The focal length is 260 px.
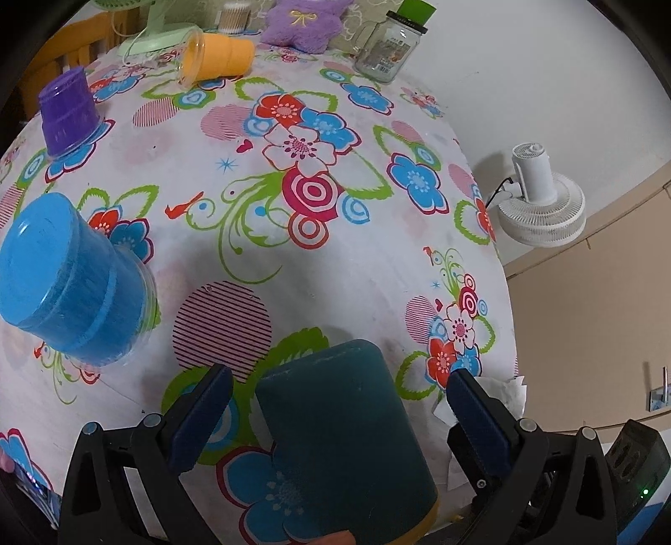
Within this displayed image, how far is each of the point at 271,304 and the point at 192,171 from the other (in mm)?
121

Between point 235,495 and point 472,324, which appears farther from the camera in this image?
point 472,324

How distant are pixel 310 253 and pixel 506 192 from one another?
2.091 feet

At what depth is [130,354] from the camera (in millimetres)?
107

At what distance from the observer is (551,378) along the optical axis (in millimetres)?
754

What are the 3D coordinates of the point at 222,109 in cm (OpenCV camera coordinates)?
(-11.4, -17.9, 18.8)

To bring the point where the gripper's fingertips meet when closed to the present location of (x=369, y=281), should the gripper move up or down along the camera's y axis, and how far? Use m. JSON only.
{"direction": "up", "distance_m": 0.042}

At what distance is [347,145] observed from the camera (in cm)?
22.7

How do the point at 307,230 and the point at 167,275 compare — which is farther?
the point at 307,230

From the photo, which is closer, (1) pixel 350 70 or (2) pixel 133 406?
(2) pixel 133 406

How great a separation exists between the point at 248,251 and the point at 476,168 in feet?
2.587

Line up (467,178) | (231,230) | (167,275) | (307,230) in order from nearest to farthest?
(167,275) < (231,230) < (307,230) < (467,178)

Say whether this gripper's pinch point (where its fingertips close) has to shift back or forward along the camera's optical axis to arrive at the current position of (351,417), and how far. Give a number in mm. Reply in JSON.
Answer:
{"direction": "back", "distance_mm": 35}

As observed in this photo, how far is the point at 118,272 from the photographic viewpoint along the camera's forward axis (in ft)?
0.280

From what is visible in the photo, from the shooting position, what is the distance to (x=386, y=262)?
193 mm

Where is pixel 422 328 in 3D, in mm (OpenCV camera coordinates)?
(64, 28, 186)

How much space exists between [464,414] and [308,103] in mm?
314

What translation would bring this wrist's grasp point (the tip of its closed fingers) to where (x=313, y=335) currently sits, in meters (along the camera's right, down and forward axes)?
(-0.014, -0.009, 0.023)

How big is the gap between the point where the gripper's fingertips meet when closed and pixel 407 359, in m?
0.066

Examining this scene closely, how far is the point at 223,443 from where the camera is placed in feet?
0.369

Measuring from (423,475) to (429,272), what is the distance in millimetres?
158

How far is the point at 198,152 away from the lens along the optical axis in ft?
0.538

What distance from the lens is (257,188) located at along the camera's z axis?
6.79 inches

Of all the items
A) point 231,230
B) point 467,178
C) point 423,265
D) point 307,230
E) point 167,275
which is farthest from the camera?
point 467,178

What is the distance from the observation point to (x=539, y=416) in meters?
0.749

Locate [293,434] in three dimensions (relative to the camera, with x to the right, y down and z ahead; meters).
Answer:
(-0.019, 0.062, 0.098)

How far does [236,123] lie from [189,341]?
7.65 inches
